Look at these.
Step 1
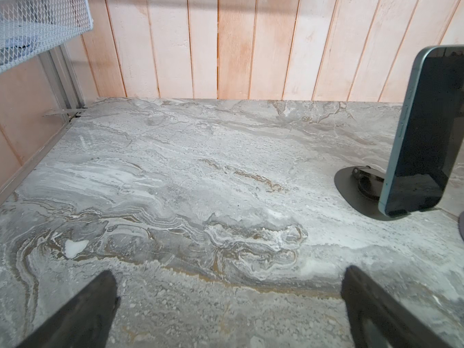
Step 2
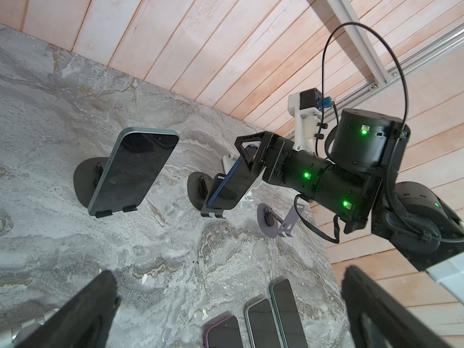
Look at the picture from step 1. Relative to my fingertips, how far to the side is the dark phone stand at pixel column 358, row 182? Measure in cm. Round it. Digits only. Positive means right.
17
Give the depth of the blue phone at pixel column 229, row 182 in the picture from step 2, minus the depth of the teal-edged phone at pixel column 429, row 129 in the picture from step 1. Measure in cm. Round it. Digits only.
21
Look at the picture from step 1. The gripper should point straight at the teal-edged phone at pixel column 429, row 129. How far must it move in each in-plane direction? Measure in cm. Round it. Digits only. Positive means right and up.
[18, 1]
